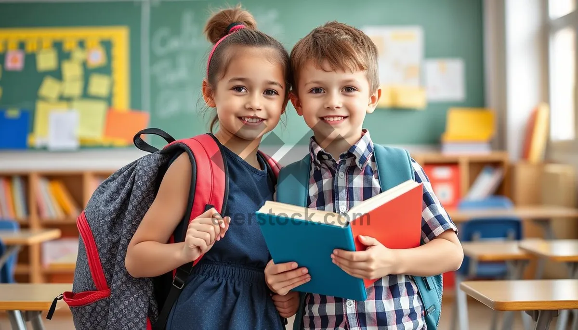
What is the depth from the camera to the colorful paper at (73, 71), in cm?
477.3
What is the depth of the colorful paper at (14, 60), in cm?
477.3
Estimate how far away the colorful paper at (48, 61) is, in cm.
477.7
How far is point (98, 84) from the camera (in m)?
4.781
